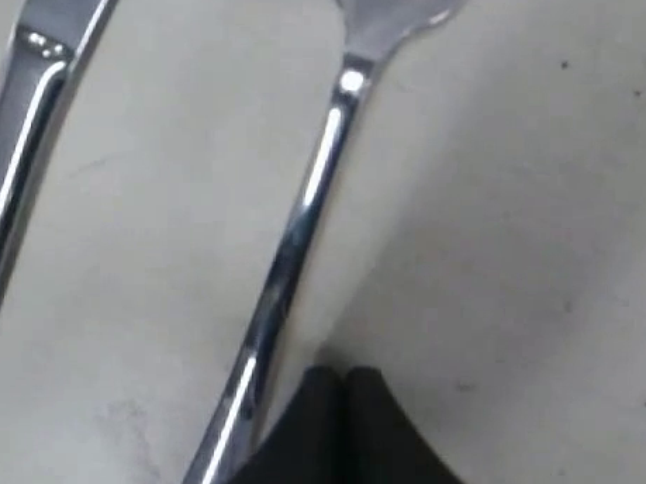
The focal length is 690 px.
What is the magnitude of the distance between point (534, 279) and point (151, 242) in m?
0.065

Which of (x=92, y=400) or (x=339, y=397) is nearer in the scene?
(x=339, y=397)

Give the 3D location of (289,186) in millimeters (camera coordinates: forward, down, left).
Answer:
(115, -9, 6)

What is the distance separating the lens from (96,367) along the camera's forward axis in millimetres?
125

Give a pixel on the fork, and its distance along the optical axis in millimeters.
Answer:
(299, 231), 116 millimeters

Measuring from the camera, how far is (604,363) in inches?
4.55

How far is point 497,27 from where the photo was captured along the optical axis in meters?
0.107

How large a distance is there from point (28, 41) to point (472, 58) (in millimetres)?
72

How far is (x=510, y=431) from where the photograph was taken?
4.70 inches

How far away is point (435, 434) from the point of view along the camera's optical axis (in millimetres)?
121

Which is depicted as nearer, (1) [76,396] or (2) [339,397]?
(2) [339,397]

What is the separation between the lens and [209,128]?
11.4cm

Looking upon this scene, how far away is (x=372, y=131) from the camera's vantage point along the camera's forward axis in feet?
0.367

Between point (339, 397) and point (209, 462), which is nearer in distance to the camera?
point (339, 397)

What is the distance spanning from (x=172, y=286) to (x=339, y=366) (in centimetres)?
3.2

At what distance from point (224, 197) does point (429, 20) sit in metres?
0.043

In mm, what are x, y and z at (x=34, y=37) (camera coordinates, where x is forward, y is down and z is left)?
(114, -33, 47)

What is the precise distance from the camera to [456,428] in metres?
0.120
